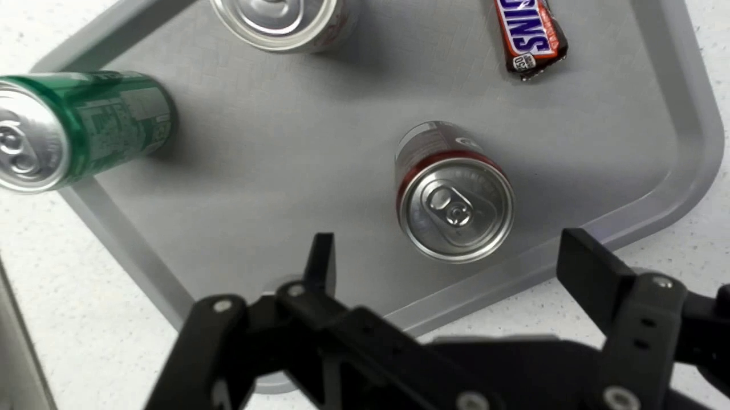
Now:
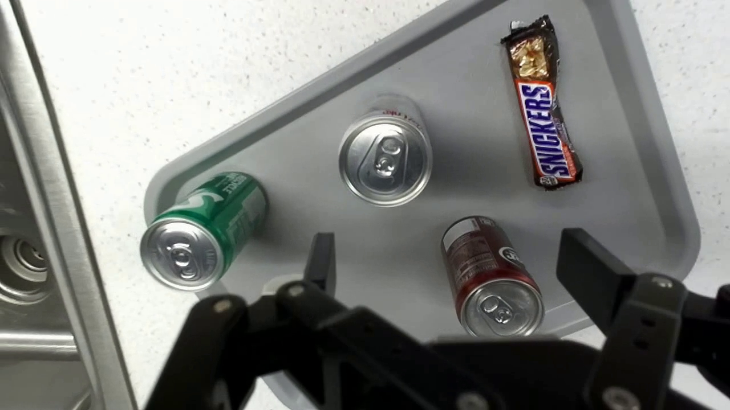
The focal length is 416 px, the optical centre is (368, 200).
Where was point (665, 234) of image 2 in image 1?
[676, 139]
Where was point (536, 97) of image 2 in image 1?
out of view
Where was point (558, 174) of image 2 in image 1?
[535, 49]
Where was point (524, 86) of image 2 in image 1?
out of view
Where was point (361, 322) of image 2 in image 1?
on the gripper
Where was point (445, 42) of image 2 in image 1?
out of view
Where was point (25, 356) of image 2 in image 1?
out of view
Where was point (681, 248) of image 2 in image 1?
[697, 155]
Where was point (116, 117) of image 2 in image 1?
out of view
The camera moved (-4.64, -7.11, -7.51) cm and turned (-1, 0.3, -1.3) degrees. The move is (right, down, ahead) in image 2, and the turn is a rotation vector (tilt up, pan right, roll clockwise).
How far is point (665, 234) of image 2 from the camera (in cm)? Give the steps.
Same point in image 1: (676, 139)
Lens distortion: small
Without the rotation = (676, 139) rotated by (1, -0.3, 1.3) degrees = (675, 139)
Shift in y = 139 - 234 = -95 px
Pixels from centre = 139 - 200 = -61 px
Depth = (focal length * move down - pixels from centre * move ahead) / shift = (416 * (-7.11) - (-61) * (-7.51)) / (-95) = (-2957.76 - 458.11) / (-95) = -3415.87 / (-95) = 36.0 cm
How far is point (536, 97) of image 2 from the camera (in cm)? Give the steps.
Same point in image 1: out of view, so can't triangulate
Depth ≈ 30.1 cm
